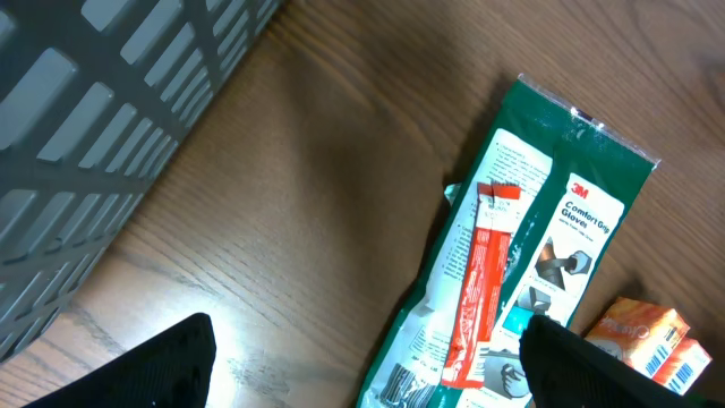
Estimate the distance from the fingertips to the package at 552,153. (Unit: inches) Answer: It measures 9.4 inches.
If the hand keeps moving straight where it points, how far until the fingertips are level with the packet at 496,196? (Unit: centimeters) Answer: 17.3 centimeters forward.
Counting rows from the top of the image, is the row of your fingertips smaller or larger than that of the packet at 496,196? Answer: The row number is larger for the fingertips.
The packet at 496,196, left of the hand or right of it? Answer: Should be right.
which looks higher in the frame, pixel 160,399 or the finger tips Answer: The finger tips are higher in the frame.
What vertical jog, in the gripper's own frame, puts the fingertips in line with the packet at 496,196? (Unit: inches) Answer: Move the gripper 1.6 inches down.
